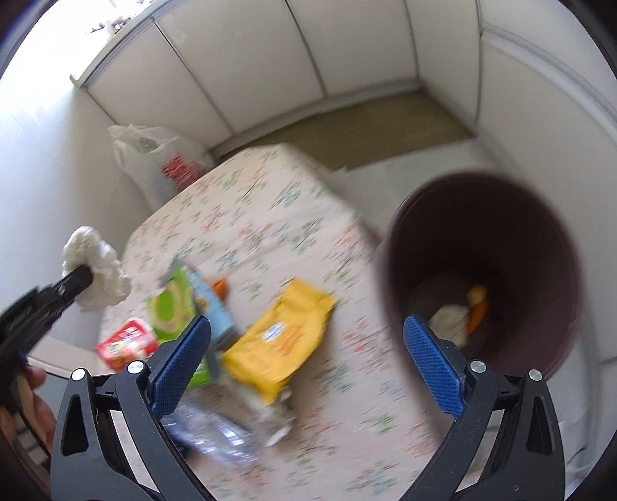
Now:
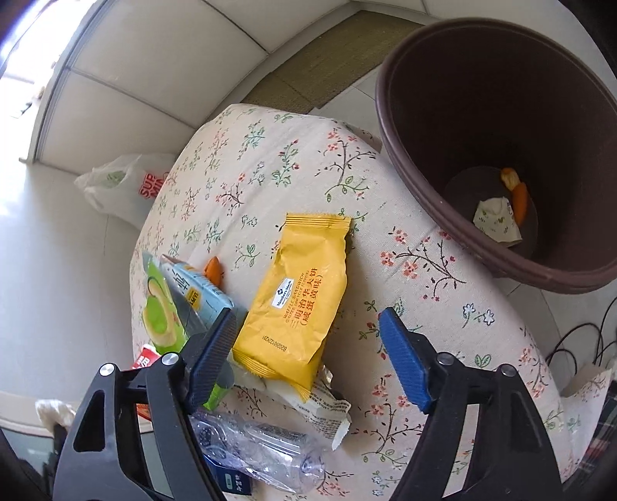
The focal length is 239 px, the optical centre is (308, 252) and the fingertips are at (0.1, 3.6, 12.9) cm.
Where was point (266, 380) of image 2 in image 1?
[239, 383]
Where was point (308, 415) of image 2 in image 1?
[258, 416]
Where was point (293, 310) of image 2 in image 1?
[277, 346]
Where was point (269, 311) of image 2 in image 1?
[259, 340]
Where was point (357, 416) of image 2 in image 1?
[296, 426]
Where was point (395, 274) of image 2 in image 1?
[348, 348]
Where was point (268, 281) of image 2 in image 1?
[264, 320]
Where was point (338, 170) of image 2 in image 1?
[340, 262]
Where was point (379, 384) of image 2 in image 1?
[314, 411]
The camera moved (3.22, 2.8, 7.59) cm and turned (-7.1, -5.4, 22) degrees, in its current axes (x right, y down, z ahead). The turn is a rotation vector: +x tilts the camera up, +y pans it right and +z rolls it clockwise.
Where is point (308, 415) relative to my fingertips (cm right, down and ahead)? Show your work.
In image 1: (258, 416)
Lens distortion: too large to triangulate
Depth ≈ 14.2 cm
Right of the camera ≈ 0.0 cm
Down from the camera ≈ 11.8 cm
Offset = (right, down, depth) - fingertips = (0.0, 11.8, 14.2) - (0.1, 3.6, 12.9) = (-0.1, 8.2, 1.3) cm
If I closed now, would that point be between the fingertips? no
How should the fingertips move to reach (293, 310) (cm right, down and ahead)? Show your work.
In image 1: (277, 346)
Lens distortion: small
Without the rotation = (277, 346) rotated by (7.1, 5.4, -22) degrees = (330, 314)
Shift in x = 330 - 293 = 37 px
Pixels from centre = 330 - 308 = 22 px
Depth = (focal length · move right - pixels from centre · move ahead) / shift = (239 · 3.22 - 22 · 7.59) / 37 = (769.58 - 166.98) / 37 = 602.6 / 37 = 16.3 cm
Right of the camera = (x - centre x) · depth / focal length = (293 - 308) · 16.3 / 239 = -1.0 cm
Down from the camera = (y - centre y) · depth / focal length = (310 - 252) · 16.3 / 239 = 4.0 cm
Offset = (right, down, depth) - fingertips = (-1.0, 4.0, 16.3) - (0.1, 3.6, 12.9) = (-1.1, 0.4, 3.4) cm
If I closed now, would that point be between the fingertips? no
